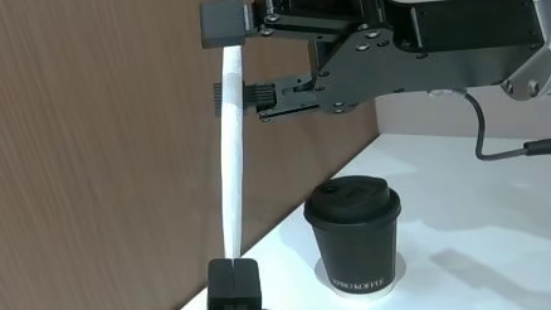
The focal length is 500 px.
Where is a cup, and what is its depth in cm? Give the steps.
Position in the image: (357, 241)
Opposite edges: (352, 175), (352, 292)
Apparent size = 292 - 175 = 117 px
Actual size ~ 11.4 cm
Distance from the camera = focal length * actual size / apparent size = 500 * 11.4 / 117 = 48.7 cm
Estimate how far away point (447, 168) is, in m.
0.705
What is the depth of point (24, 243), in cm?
40.8
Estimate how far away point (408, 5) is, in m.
0.217
